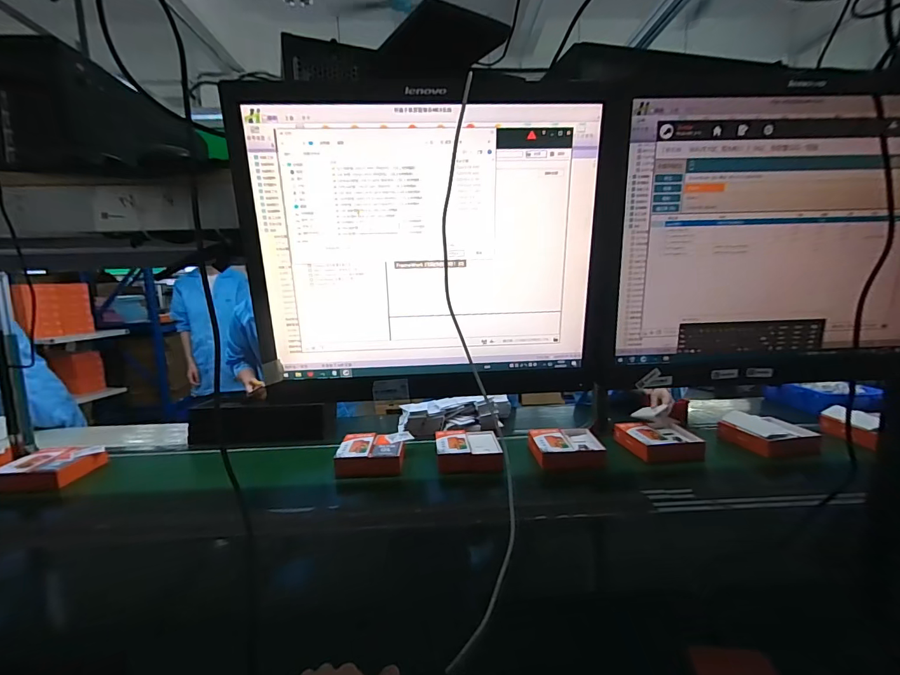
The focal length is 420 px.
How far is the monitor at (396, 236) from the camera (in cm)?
43.6
